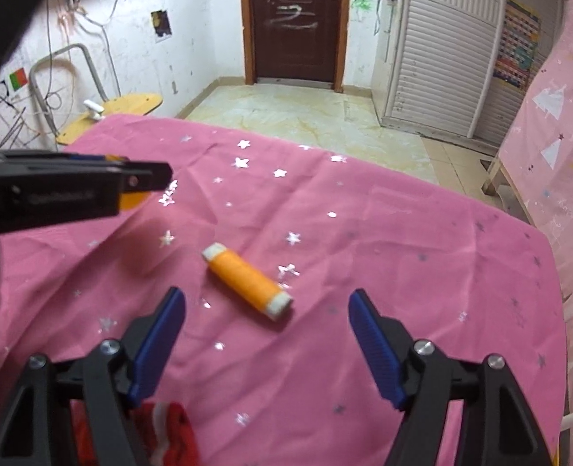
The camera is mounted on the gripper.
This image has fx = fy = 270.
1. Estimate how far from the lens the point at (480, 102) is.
1.441 metres from the camera.
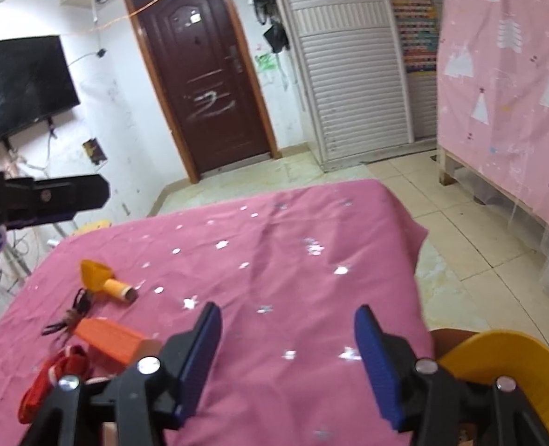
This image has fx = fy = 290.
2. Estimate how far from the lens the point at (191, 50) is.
2.136 metres from the camera.
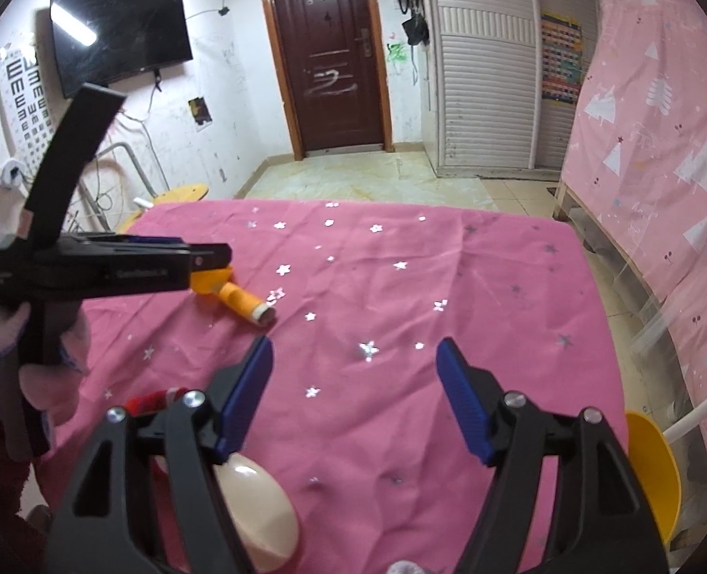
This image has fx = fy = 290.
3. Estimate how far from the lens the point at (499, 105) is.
1.445 metres from the camera.
